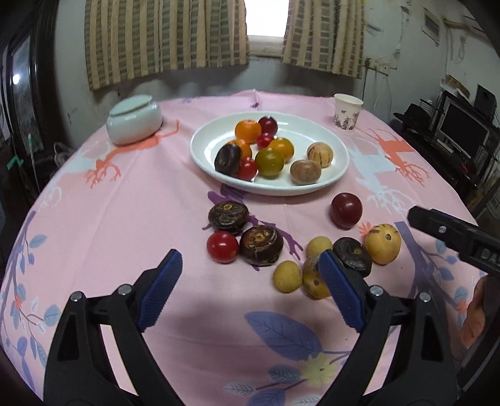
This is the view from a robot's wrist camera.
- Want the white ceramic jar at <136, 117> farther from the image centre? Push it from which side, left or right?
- Right
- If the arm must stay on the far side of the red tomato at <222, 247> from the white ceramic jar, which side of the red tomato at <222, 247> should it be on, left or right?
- Right
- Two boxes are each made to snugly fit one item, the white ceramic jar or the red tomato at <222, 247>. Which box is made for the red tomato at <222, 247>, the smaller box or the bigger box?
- The smaller box
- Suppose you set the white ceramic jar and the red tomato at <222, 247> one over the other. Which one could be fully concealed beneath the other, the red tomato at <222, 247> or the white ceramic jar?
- The red tomato
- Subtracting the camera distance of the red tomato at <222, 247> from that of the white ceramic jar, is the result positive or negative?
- Positive
